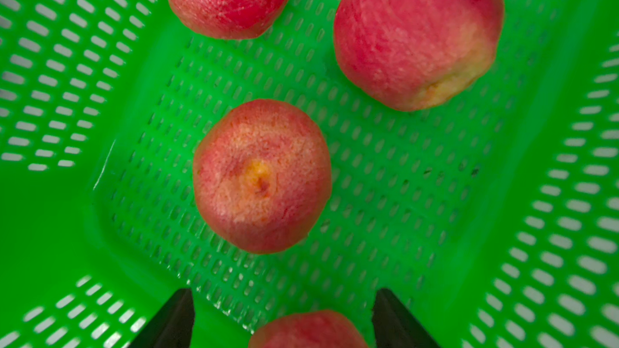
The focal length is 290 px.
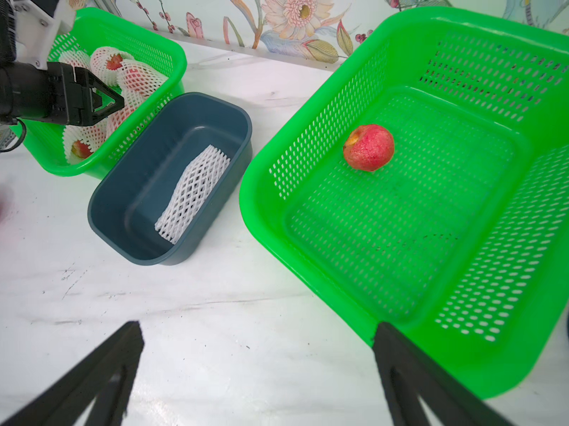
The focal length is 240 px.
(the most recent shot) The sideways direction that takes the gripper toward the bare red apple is right.
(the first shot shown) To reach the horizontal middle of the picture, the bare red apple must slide left.
